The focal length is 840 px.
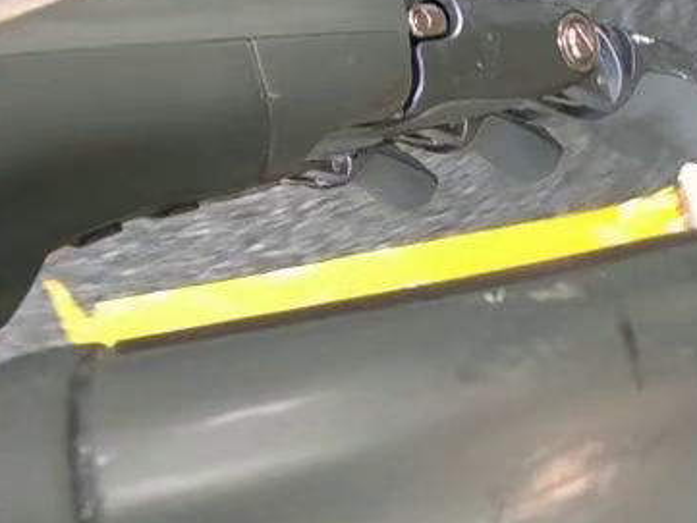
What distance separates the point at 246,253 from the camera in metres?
0.761

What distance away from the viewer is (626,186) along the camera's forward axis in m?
0.662

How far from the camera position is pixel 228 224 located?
762 millimetres

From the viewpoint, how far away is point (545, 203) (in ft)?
2.237

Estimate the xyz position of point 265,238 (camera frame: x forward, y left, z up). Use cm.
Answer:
(75.4, 6.7, 1.8)

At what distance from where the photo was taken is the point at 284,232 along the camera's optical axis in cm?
74.9

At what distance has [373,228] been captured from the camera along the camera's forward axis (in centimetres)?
72.6

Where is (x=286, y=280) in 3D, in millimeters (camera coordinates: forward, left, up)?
(753, 50, -18)

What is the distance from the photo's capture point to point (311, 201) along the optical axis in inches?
29.13

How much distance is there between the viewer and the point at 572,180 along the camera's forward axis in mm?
675

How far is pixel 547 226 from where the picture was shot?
2.237 feet
